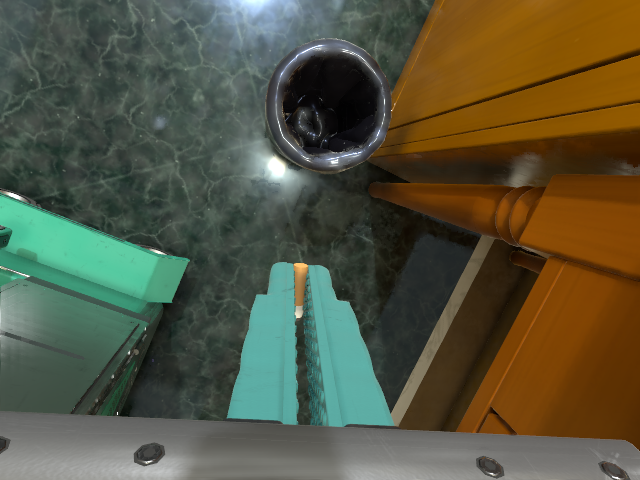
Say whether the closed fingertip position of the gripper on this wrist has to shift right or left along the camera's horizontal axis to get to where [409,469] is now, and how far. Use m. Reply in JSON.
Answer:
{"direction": "right", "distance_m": 0.027}

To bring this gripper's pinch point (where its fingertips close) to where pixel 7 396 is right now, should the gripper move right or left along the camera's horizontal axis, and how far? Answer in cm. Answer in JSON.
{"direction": "left", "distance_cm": 27.8}

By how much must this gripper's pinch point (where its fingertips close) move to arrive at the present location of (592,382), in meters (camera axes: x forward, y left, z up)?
(0.015, -0.166, -0.057)

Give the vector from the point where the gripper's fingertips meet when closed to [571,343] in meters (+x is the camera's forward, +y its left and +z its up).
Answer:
(0.037, -0.168, -0.041)

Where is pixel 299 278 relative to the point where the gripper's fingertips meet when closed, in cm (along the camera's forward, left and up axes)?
(-0.9, -0.1, 0.4)

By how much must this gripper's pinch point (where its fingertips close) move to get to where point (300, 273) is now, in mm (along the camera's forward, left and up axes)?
(-9, -2, 7)

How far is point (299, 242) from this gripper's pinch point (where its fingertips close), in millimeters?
668

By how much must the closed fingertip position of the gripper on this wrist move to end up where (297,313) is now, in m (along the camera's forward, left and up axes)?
(-0.004, 0.000, -0.014)

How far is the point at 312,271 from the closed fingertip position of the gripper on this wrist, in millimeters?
17

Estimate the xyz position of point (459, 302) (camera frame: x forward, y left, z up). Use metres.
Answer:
(0.957, -0.342, -0.153)

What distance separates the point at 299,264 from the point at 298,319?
29 mm

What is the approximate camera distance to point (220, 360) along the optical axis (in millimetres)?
896

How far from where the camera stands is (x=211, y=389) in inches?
35.66

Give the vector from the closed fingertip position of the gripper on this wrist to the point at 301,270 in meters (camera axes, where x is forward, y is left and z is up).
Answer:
(-0.010, -0.002, 0.009)

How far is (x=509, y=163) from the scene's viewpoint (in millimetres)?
403

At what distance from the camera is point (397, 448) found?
0.071 m

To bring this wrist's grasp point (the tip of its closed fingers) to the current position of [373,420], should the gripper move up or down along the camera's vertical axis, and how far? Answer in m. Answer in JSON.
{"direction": "down", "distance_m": 0.019}

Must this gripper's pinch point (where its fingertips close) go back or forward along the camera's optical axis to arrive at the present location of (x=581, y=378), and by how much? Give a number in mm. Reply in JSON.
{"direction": "forward", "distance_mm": 22}
